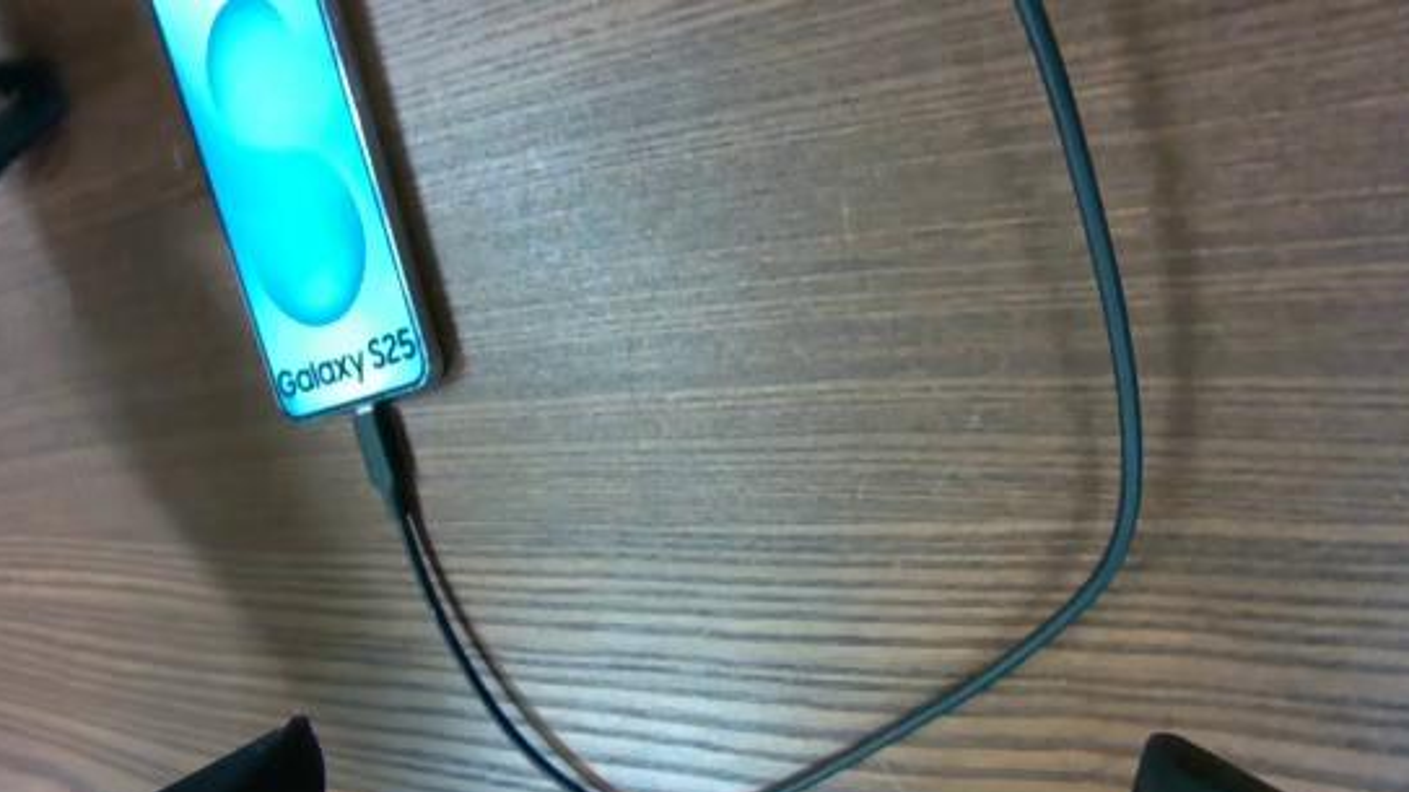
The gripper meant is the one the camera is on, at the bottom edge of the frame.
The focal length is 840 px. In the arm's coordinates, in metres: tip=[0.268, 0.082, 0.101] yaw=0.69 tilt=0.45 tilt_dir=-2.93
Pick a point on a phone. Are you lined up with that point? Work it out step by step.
Phone: at (258, 50)
Going straight down, the gripper lands at: (921, 514)
Gap right in the image ≈ -0.194 m
Gap up in the image ≈ 0.116 m
Image right, in the arm's axes = (cos(yaw), sin(yaw)) = (cos(0.69), sin(0.69)) = (0.771, 0.637)
Image up, in the arm's axes = (-sin(yaw), cos(yaw)) = (-0.637, 0.771)
Move = gap right × image right + gap up × image up = -0.194 × (0.771, 0.637) + 0.116 × (-0.637, 0.771) = (-0.223, -0.034) m
Goal = tip + move = (0.268, 0.082) + (-0.223, -0.034) = (0.045, 0.048) m
Distance to move = √((-0.223)² + (-0.034)²) = 0.226 m
Lined up (within 0.02 m)? 0.226 ≥ 0.02, so no
